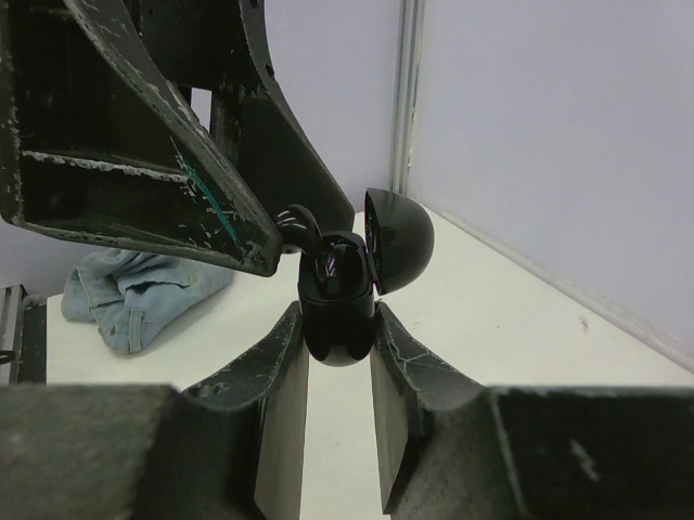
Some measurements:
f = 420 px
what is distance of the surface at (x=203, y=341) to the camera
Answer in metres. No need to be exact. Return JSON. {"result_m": 0.57}
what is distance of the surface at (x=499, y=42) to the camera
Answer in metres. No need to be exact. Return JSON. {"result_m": 0.64}
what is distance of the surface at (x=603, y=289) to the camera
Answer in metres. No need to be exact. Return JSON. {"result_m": 0.61}
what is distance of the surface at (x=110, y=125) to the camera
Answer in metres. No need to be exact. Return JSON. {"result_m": 0.13}
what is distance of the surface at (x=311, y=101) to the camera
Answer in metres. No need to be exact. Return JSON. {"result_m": 0.76}
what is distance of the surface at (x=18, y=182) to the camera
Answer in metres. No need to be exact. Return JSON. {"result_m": 0.12}
